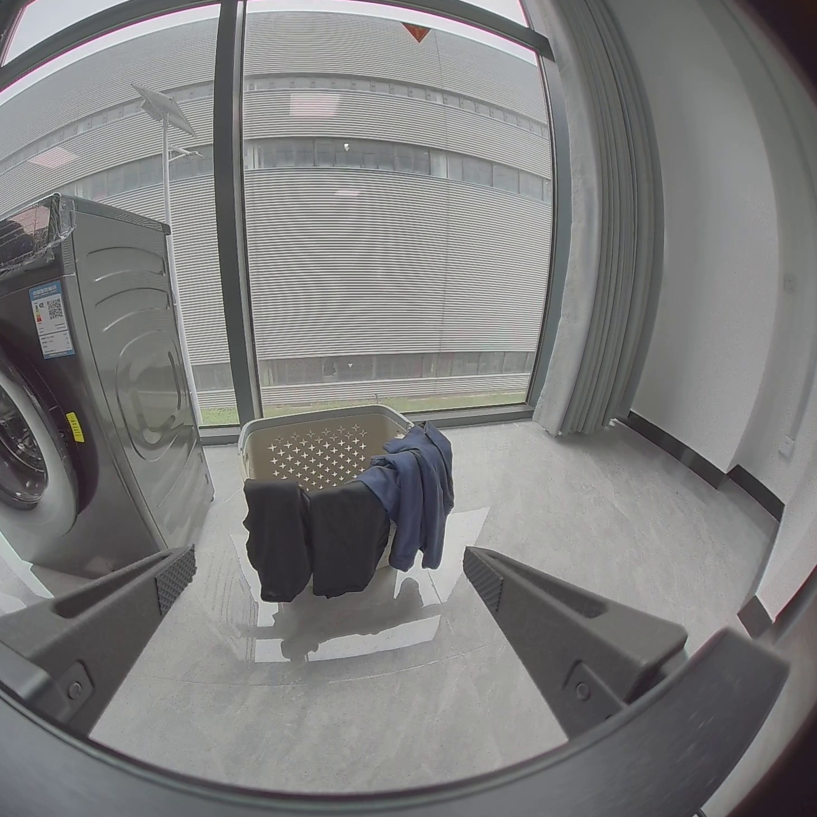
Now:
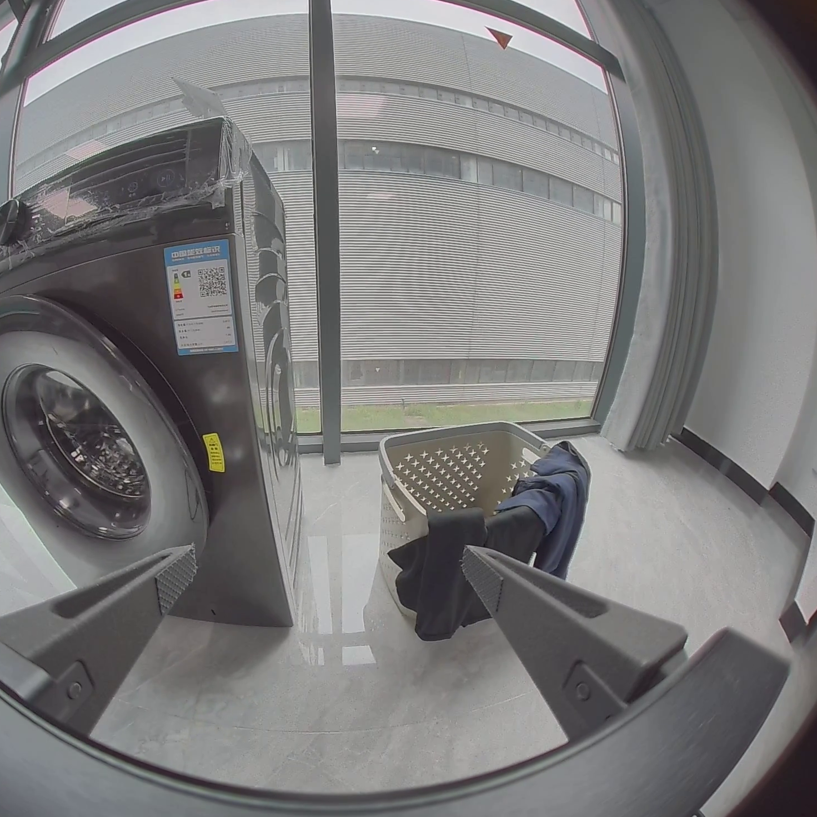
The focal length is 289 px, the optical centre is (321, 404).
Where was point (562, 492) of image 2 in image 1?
[399, 469]
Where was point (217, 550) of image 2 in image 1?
[99, 510]
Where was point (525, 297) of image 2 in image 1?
[439, 286]
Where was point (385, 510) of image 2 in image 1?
hidden
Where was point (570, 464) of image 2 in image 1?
[419, 442]
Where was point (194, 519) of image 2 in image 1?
[64, 476]
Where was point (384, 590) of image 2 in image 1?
hidden
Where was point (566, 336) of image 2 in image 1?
[489, 323]
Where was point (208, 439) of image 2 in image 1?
[69, 417]
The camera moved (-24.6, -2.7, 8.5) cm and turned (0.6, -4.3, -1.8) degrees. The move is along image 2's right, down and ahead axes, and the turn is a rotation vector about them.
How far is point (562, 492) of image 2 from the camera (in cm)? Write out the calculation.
Same point in image 1: (399, 469)
Lens distortion: too large to triangulate
Depth: about 40.0 cm
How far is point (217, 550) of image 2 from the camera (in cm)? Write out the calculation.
Same point in image 1: (99, 510)
Lens distortion: too large to triangulate
Depth: about 40.8 cm
